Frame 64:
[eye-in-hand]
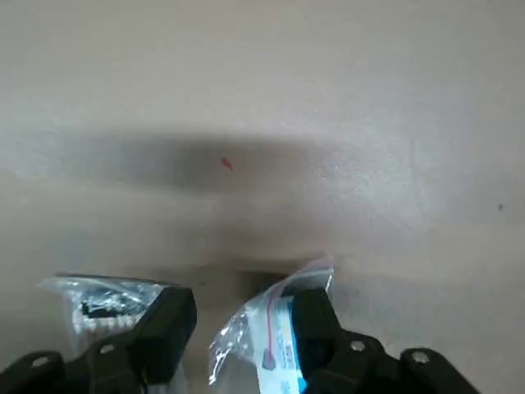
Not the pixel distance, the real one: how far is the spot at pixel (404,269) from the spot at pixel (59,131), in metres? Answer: 0.234 meters
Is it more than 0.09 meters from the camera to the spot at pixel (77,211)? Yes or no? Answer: yes
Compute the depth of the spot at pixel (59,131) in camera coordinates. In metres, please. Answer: 0.198 meters
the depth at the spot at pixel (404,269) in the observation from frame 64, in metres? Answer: 0.199 meters
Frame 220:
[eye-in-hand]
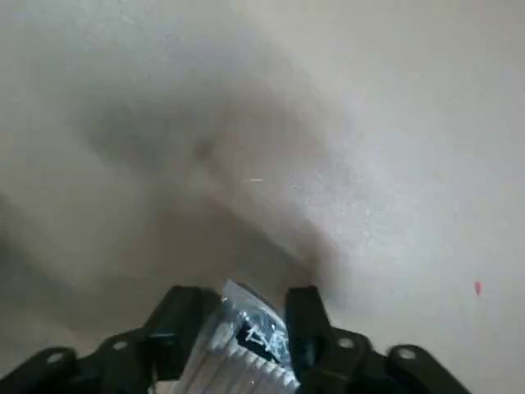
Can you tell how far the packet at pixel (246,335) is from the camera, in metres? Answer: 0.173 meters
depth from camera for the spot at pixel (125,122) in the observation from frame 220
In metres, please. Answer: 0.154 meters
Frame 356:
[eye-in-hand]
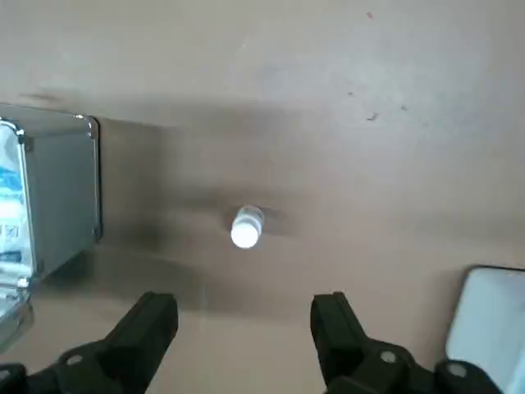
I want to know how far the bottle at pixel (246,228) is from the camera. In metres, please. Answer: 0.343 meters
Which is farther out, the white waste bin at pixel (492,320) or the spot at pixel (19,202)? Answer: the white waste bin at pixel (492,320)
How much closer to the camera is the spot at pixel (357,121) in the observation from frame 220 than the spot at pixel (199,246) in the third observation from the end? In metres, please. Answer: 0.048 meters
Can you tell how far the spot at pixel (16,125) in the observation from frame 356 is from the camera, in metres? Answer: 0.266 meters
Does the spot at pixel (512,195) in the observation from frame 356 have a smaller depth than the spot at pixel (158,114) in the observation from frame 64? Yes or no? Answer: no
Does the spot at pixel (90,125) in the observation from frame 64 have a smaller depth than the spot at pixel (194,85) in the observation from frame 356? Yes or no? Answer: yes
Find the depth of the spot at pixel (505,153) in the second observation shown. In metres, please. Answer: 0.158 meters
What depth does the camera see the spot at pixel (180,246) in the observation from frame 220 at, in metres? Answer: 0.165 meters
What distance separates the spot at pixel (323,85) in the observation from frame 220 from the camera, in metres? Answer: 0.151 meters
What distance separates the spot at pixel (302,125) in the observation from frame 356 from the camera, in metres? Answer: 0.362 meters
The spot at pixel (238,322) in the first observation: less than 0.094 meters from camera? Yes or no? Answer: no
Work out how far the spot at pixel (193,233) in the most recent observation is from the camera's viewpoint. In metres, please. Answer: 0.412 meters
